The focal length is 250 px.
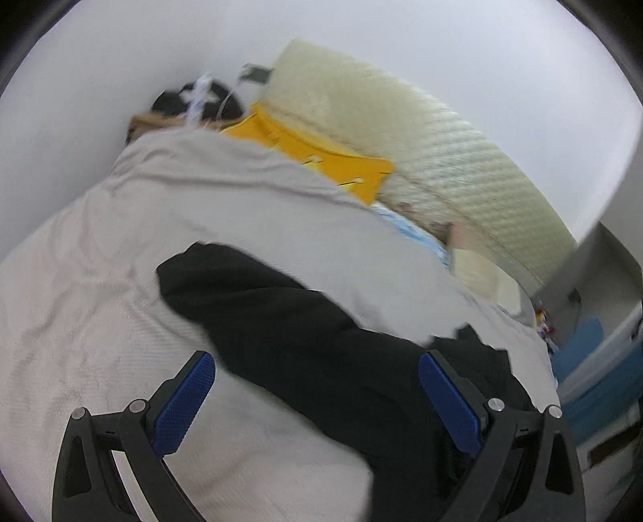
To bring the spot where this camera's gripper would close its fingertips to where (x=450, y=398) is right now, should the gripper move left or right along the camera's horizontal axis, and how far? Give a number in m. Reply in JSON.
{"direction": "right", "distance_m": 0.052}

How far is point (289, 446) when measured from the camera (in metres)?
0.251

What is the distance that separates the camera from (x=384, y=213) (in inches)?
33.94

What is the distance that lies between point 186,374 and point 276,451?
22.8 cm

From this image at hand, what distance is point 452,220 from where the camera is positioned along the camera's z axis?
3.149ft

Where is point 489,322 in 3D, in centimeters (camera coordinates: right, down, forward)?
(56.0, 13.8, 66.1)

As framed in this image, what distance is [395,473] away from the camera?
235 millimetres

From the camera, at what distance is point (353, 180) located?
2.505 ft

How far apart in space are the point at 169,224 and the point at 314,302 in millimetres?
313

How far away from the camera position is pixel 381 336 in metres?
0.299

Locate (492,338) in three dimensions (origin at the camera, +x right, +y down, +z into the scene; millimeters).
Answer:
(537, 179, 608)

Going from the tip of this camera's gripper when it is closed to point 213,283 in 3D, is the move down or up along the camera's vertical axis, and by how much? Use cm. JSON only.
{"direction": "up", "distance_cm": 3.1}

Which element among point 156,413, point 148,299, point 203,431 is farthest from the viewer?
point 148,299

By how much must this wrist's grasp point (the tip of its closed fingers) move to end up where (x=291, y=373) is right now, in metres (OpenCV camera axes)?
(-0.030, 0.069, 0.131)

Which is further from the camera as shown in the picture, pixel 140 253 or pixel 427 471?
pixel 140 253

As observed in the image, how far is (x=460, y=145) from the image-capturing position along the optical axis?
77.6 cm

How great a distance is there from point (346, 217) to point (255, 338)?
469mm

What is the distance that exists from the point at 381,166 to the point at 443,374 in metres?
0.898

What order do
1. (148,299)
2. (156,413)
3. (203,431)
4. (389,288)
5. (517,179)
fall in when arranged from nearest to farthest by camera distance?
(156,413) → (203,431) → (148,299) → (389,288) → (517,179)

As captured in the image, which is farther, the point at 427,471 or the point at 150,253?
the point at 150,253

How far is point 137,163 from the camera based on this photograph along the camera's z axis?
0.432 metres

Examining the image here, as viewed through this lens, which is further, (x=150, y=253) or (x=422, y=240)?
(x=422, y=240)

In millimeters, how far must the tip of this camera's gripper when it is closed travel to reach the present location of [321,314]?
169

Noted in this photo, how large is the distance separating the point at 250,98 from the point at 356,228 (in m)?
0.908

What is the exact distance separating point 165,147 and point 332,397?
2.172ft

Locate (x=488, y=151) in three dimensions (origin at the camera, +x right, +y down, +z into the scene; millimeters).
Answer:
(717, -546, 748)

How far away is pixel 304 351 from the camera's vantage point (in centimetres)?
27.3
